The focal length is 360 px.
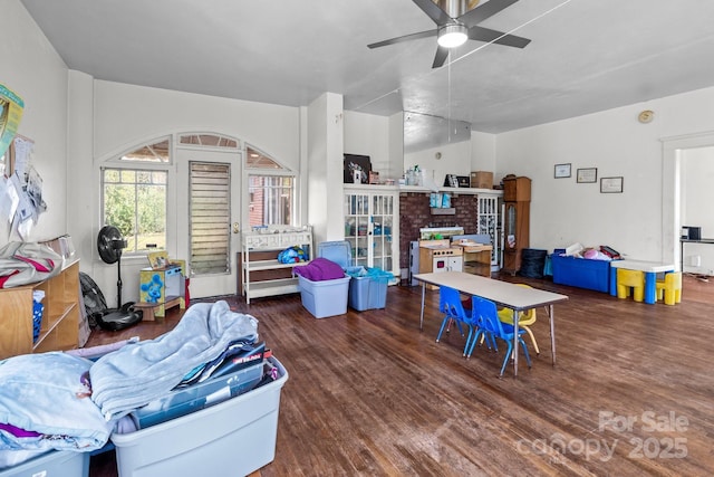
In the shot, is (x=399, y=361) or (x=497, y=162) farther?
(x=497, y=162)

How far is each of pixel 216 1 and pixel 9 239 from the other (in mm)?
2706

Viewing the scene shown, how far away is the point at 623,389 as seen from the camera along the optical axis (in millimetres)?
2912

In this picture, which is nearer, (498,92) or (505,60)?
(505,60)

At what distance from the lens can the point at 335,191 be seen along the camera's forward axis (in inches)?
232

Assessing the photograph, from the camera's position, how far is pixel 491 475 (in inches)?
77.5

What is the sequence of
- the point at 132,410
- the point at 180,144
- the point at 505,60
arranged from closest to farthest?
1. the point at 132,410
2. the point at 505,60
3. the point at 180,144

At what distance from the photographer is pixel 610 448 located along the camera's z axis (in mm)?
2197

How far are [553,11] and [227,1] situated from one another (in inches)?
119

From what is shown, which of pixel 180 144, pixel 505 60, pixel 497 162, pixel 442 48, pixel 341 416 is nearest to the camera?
pixel 341 416

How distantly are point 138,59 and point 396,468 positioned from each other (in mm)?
5123

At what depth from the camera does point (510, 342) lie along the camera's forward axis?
124 inches

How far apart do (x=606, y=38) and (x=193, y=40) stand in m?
4.51

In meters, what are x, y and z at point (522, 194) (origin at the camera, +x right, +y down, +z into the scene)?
(3.66, -0.96, 7.91)

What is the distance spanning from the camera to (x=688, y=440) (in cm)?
228

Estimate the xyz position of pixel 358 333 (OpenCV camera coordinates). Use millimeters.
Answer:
(20, 1125, 4254)

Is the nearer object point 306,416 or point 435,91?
point 306,416

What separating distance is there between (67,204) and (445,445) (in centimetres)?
530

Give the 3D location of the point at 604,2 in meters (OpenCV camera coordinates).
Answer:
(2.23, -2.13, 3.24)

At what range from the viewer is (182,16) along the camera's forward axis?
343 cm

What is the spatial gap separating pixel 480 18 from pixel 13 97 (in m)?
3.88

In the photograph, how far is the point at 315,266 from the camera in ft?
16.3

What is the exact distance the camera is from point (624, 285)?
5844 millimetres
